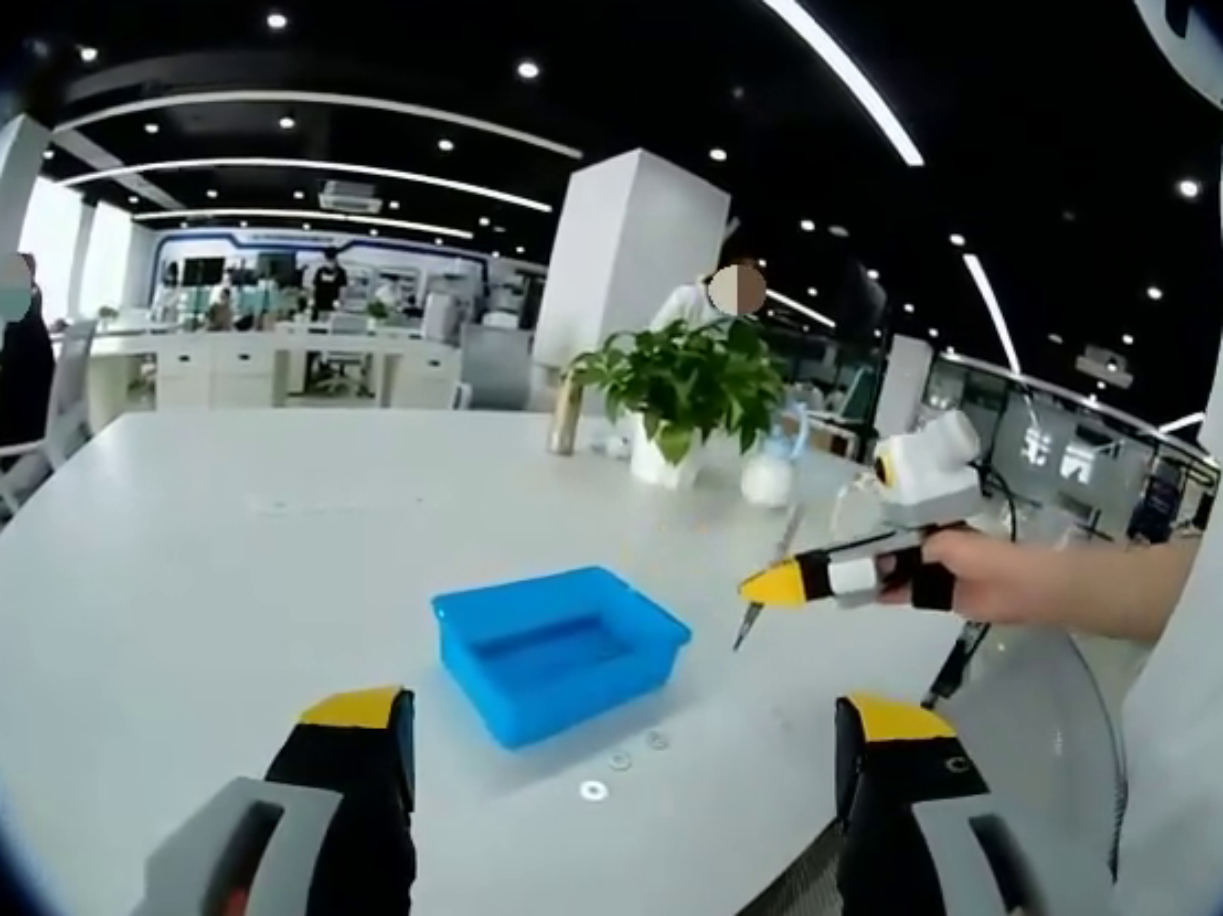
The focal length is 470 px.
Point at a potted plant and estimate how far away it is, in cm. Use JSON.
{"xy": [687, 382], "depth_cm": 75.3}
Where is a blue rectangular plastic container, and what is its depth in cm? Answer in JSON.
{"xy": [550, 650], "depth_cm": 37.3}
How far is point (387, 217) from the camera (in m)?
4.472
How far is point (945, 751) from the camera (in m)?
0.068
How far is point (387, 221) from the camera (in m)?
4.498
